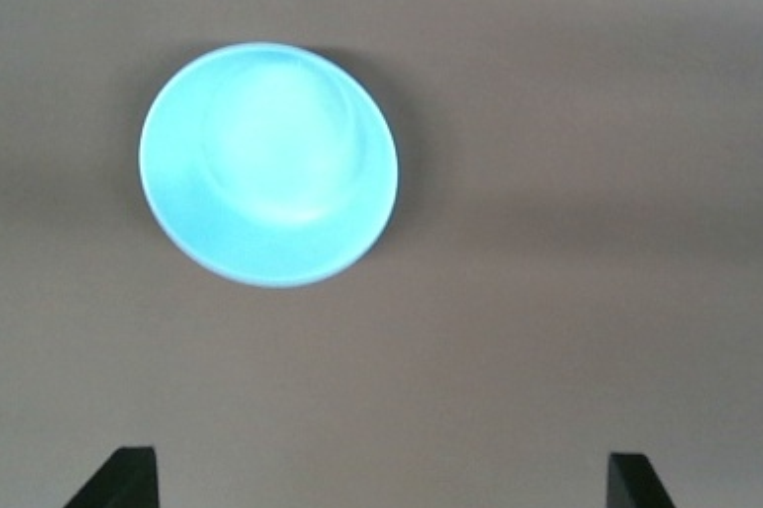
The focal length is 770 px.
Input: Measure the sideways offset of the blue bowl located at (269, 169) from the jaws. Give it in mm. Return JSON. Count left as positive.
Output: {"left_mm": 76}
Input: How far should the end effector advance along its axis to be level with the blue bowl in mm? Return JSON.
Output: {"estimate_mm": 247}
